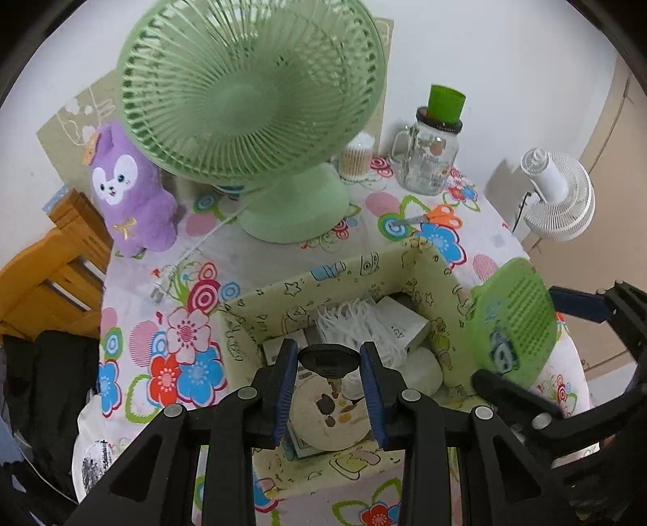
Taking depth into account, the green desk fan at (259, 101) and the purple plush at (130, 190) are 250 millimeters apart.
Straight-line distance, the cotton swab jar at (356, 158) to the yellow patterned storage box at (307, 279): 262 millimeters.
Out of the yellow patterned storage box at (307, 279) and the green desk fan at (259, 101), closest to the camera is the green desk fan.
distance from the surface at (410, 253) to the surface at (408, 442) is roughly 175 millimeters
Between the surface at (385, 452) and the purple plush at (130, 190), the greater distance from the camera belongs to the purple plush at (130, 190).
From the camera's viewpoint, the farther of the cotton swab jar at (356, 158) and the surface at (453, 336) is the cotton swab jar at (356, 158).
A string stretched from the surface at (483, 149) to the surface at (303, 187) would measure 535 millimeters.
